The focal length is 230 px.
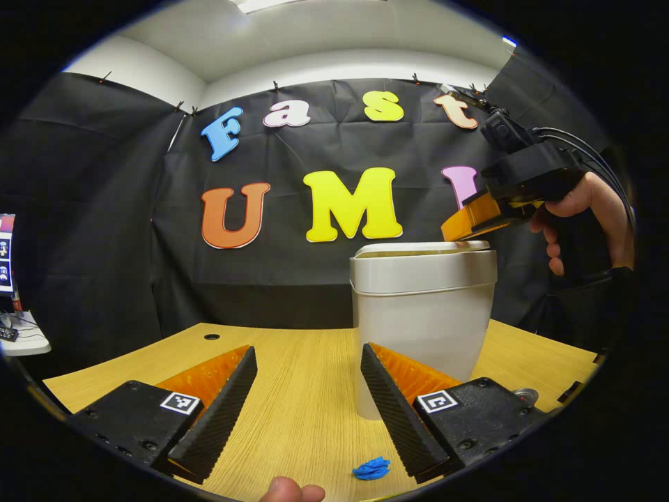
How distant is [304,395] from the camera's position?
322mm

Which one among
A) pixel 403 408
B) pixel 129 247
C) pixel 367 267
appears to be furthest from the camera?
pixel 129 247

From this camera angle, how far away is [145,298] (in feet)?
2.07

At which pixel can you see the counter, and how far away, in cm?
(302,411), 27.2 cm

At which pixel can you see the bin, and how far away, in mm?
(420,328), 231 mm

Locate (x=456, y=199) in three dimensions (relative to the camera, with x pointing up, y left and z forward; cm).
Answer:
(21.8, -46.4, 73.0)

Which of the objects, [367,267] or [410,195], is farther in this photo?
[410,195]

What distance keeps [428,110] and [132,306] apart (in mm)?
1568

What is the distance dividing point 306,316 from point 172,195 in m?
0.77

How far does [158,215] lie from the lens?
698mm

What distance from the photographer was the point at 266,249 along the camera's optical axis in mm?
737

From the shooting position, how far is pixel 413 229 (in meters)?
0.75

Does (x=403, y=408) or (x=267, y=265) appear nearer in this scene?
(x=403, y=408)

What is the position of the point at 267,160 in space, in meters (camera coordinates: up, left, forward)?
(0.413, 0.258, 0.788)

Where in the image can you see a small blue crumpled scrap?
[371,468]

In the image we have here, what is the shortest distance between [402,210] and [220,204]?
678mm

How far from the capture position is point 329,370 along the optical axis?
422 mm

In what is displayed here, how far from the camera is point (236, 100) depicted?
0.81m

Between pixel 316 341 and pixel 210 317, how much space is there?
43.8cm

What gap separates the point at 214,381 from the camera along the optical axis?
0.08m
